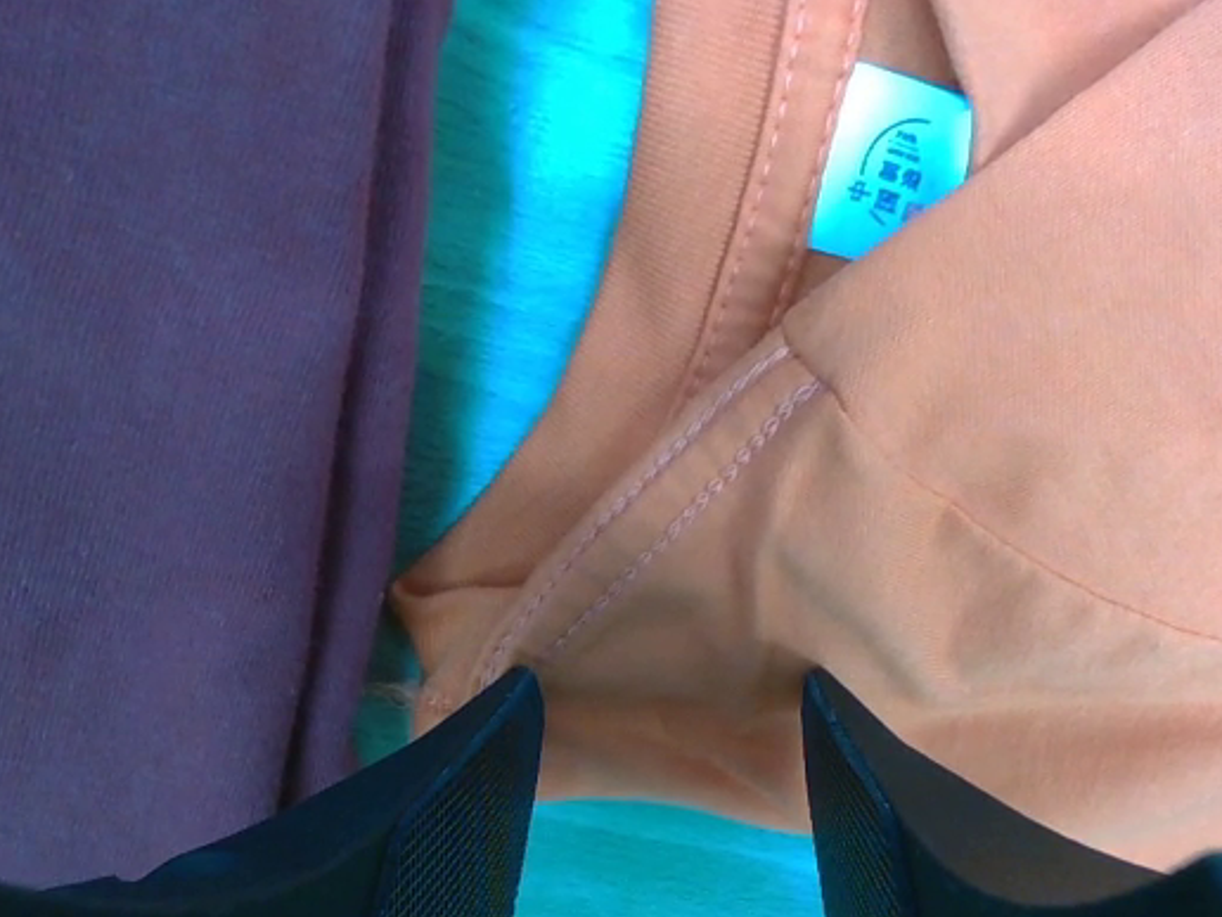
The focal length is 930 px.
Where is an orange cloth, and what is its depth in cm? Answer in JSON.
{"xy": [1085, 470], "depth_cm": 14.1}
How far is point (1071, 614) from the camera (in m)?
0.149
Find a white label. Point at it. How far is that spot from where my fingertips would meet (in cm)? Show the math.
Where the fingertips would meet: at (665, 692), depth ≈ 14.9 cm
White label: at (901, 148), depth ≈ 12.9 cm
Ahead = object depth - fingertip depth = 12.9 - 14.9 = -2.0 cm
Right of the fingertips ≈ 3.4 cm
Down from the fingertips ≈ -7.9 cm
Total distance = √(ahead² + right² + down²) = √((-2.0)² + 3.4² + (-7.9)²) = 8.8 cm
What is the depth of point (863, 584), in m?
0.144
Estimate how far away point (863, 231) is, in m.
0.133
